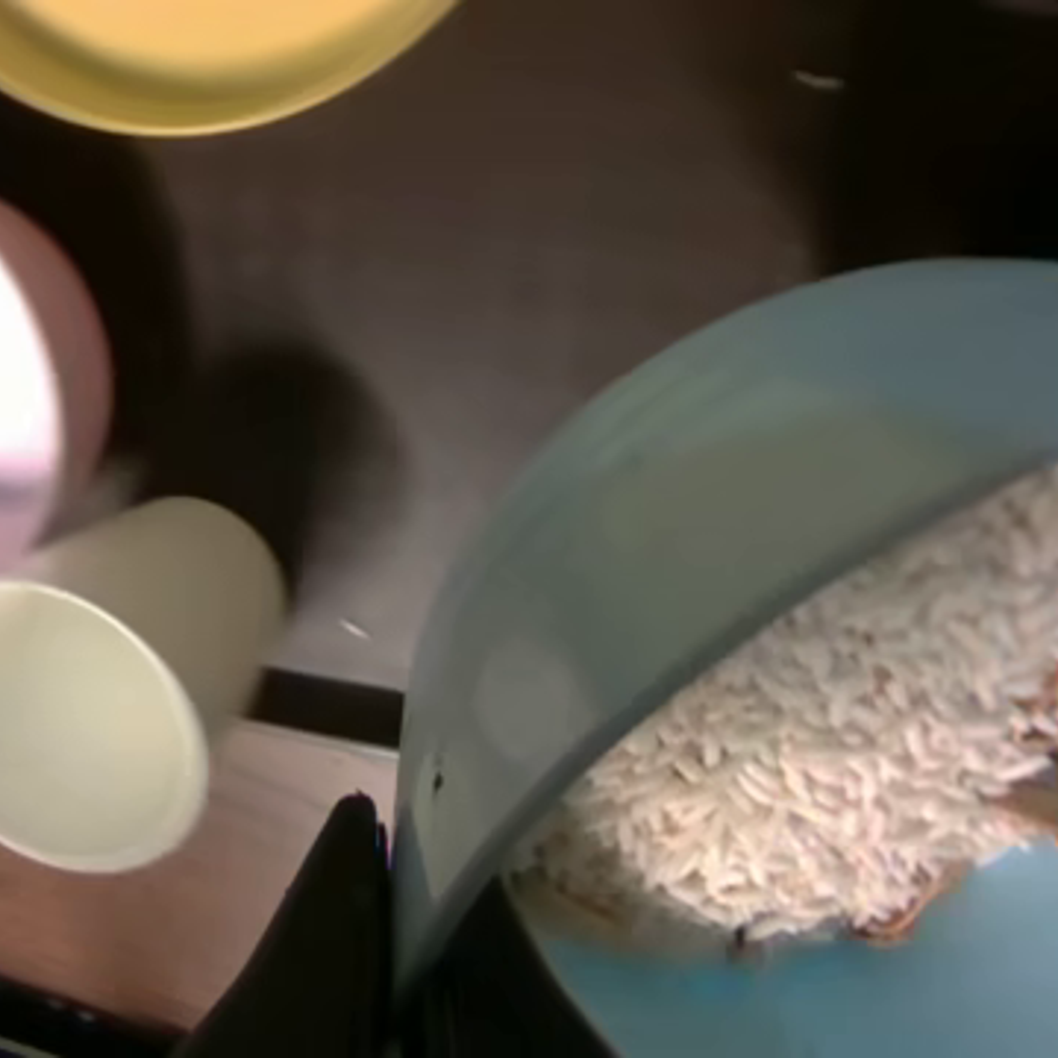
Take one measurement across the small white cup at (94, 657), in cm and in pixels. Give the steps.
Actual span ~ 7.2 cm
Edge pixels: (46, 551), (179, 845)
Apparent span = sqrt((179 - 46)**2 + (845 - 551)**2) = 323 px
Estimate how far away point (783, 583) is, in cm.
6.3
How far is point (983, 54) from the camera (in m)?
0.20
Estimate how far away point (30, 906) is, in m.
0.36
